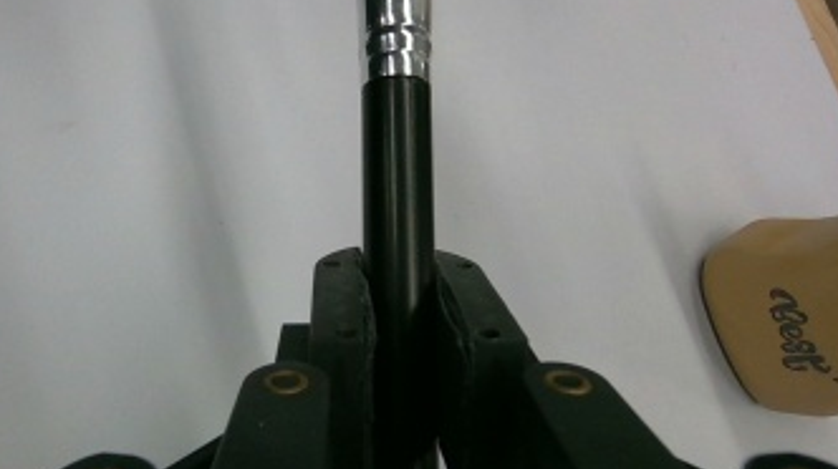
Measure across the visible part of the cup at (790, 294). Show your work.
True span ~ 7.9 cm
Endpoints: (790, 220), (790, 412)
Span in pixels = 412 - 220 = 192 px
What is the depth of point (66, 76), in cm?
16.3
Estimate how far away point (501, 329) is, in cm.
7.1
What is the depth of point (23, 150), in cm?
15.3
